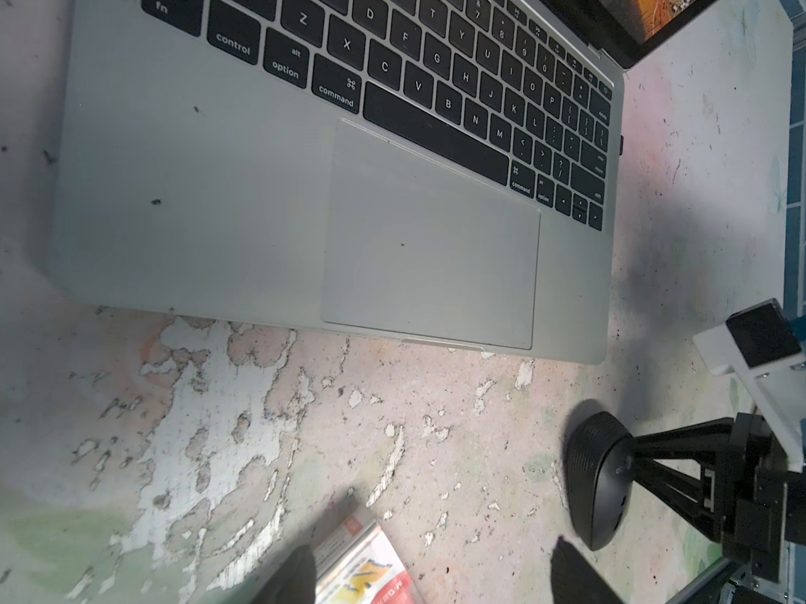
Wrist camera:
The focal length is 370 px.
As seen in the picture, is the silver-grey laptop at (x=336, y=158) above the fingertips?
Yes
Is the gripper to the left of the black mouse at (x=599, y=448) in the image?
Yes
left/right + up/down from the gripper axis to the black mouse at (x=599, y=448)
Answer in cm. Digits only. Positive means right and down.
[11.8, 9.2]
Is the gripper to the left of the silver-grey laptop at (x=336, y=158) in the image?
No
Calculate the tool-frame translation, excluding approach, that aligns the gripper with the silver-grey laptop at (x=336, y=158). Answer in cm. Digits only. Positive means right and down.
[-4.1, -8.2]
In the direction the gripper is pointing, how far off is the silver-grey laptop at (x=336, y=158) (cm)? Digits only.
11.3
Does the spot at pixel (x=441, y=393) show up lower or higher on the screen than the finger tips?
Higher
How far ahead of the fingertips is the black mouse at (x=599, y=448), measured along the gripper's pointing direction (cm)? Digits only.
13.7
